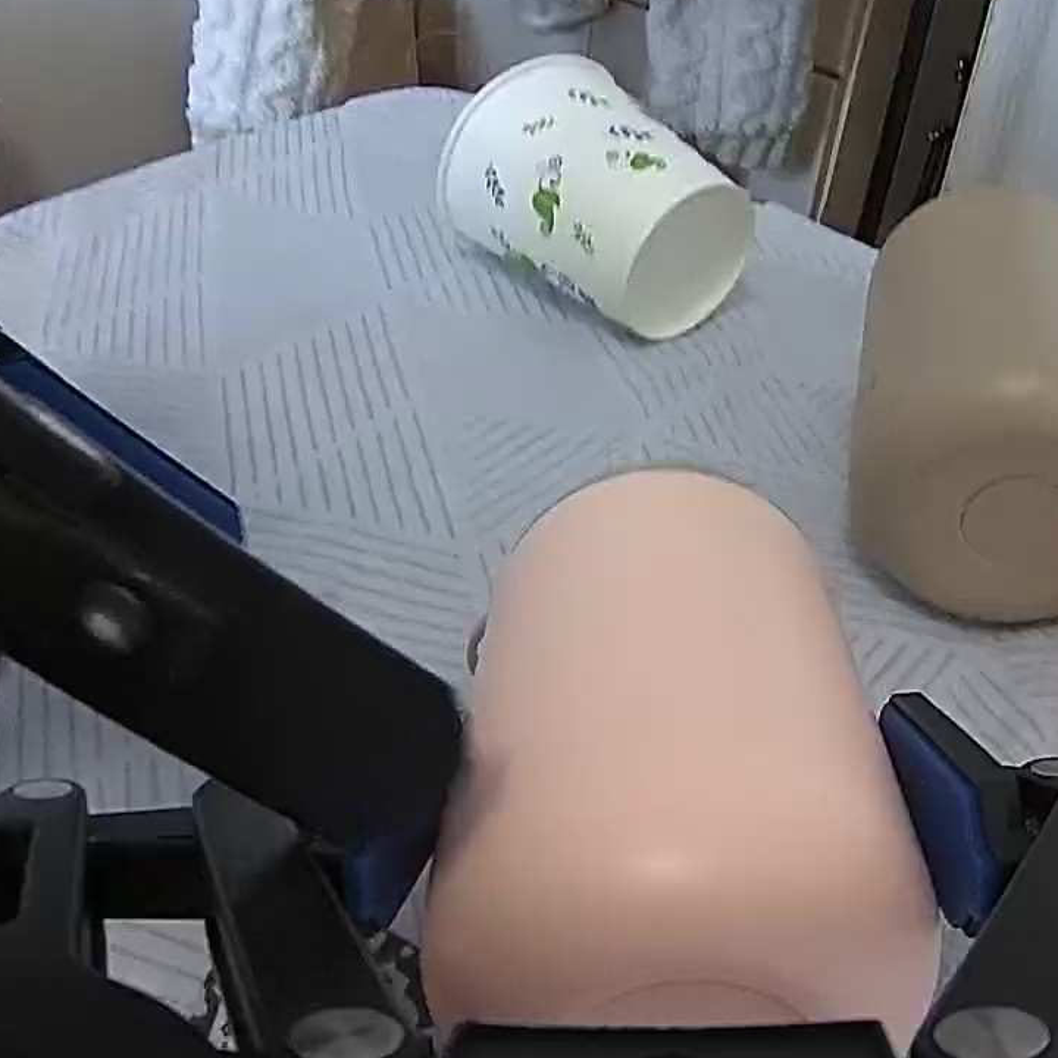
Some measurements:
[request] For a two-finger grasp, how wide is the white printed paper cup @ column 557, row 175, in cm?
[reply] That'd be about 5.8 centimeters.
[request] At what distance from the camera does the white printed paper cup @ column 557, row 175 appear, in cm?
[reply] That's 30.5 centimeters.
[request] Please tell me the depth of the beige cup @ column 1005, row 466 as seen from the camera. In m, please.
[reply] The beige cup @ column 1005, row 466 sits about 0.224 meters away.
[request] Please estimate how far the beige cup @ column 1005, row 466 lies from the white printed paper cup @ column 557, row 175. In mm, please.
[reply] Best guess: 155 millimeters.
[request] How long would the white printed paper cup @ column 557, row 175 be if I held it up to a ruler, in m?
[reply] That's around 0.099 meters.
